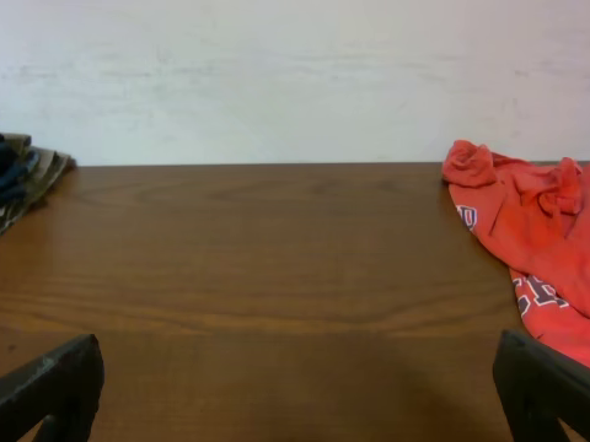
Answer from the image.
Question: From this vantage point, how far off is pixel 253,128? Tell me briefly.
Answer: Measured from the camera, pixel 253,128 is 0.579 m away.

Question: What distance separates pixel 253,128 from pixel 489,130? Tell me briefly.
Answer: Pixel 253,128 and pixel 489,130 sit about 0.339 m from each other.

Question: How far is pixel 489,130 from me, looking through this camera? Tell me briefly.
Answer: The estimated depth of pixel 489,130 from the camera is 0.569 m.

Question: How far is pixel 406,143 from me, looking through this camera? Tell me briefly.
Answer: Pixel 406,143 sits 0.583 m from the camera.

Question: Is the distance from the camera to pixel 169,333 smaller than the distance from the camera to pixel 371,77?
Answer: yes

Question: How far away from the viewer does pixel 14,179 sit? Tell me briefly.
Answer: The estimated depth of pixel 14,179 from the camera is 0.492 m.

Question: depth of pixel 37,230
Tell me briefly.
Answer: Pixel 37,230 appears at a camera distance of 0.471 m.

